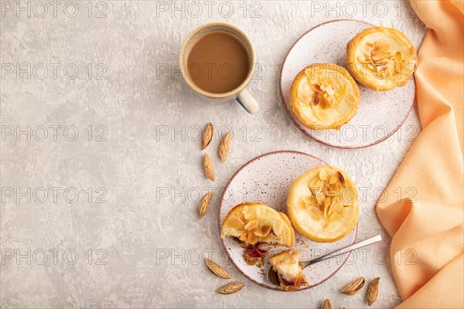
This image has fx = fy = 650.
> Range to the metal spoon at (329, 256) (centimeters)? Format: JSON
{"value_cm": 75.4}
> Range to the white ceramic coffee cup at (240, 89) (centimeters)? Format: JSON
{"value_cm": 71.9}
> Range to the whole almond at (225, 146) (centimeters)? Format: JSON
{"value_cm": 77.7}
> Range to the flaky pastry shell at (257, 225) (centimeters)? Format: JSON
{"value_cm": 71.8}
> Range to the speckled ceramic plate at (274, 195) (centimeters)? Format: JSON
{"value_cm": 76.2}
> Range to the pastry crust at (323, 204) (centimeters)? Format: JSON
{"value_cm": 72.0}
